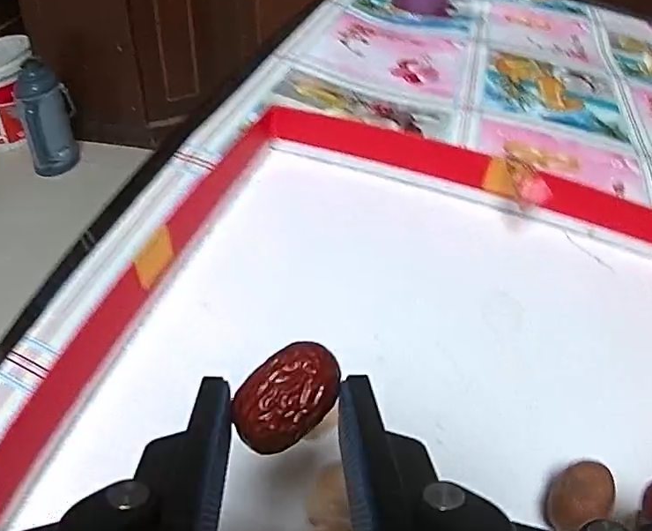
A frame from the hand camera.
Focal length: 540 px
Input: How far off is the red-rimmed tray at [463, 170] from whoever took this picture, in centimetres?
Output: 28.1 cm
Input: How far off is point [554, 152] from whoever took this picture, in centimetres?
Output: 34.3 cm
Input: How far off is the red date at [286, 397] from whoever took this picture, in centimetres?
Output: 11.2 cm
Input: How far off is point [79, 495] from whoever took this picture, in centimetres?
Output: 15.9 cm
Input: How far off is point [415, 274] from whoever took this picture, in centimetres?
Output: 24.5 cm
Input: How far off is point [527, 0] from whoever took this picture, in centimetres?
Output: 58.3 cm
